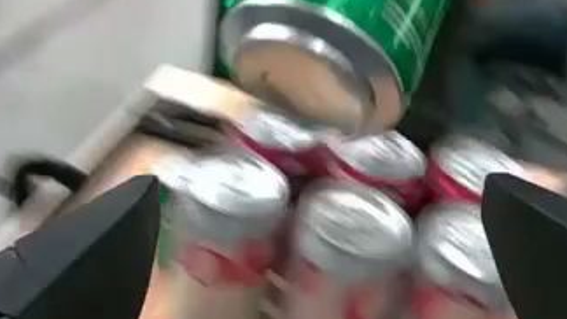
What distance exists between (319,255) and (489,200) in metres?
0.206

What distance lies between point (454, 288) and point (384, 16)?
0.183m

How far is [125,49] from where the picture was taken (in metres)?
2.621

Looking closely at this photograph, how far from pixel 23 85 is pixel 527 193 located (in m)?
2.490

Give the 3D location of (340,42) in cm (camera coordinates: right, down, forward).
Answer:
(1.7, -3.4, 16.4)

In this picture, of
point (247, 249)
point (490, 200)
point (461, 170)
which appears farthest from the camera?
point (461, 170)

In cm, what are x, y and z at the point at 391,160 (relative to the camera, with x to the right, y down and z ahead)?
(6.8, 0.0, 36.1)

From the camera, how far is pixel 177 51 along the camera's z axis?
104.98 inches

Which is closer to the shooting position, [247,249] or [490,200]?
[490,200]

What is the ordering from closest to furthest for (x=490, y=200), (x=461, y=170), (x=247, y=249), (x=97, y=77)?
1. (x=490, y=200)
2. (x=247, y=249)
3. (x=461, y=170)
4. (x=97, y=77)

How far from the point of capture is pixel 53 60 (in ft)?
8.108

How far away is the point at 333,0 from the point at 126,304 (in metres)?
0.105

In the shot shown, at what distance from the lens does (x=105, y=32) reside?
8.966 ft

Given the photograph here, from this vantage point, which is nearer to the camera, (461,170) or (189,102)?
(461,170)

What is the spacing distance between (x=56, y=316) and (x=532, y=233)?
0.070 meters

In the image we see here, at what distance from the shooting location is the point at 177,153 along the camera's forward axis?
791mm

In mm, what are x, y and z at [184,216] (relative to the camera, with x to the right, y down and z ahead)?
(-55, 31, 318)

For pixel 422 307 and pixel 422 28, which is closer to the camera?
pixel 422 28

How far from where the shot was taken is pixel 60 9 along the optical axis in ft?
9.361

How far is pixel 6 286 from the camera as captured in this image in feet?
0.213

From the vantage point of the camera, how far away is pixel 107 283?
0.083 meters

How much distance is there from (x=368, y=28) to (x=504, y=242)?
0.272 ft

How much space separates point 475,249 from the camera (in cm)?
30.7
